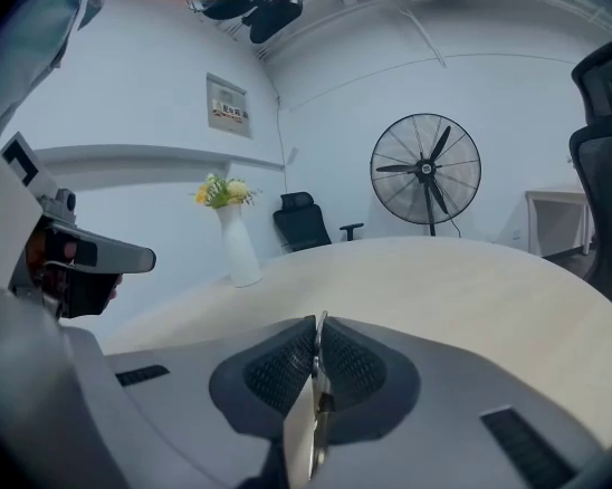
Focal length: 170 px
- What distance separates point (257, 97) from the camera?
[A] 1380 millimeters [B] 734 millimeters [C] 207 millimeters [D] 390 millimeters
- [A]
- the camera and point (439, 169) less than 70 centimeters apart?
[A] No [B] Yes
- [A]
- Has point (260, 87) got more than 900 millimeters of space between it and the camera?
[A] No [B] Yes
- [B]
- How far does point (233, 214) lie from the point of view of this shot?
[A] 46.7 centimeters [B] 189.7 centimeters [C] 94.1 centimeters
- [A]
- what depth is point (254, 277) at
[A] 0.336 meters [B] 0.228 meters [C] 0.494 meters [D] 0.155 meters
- [C]
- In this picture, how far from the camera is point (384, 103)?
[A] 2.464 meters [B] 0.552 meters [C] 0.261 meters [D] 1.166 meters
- [D]
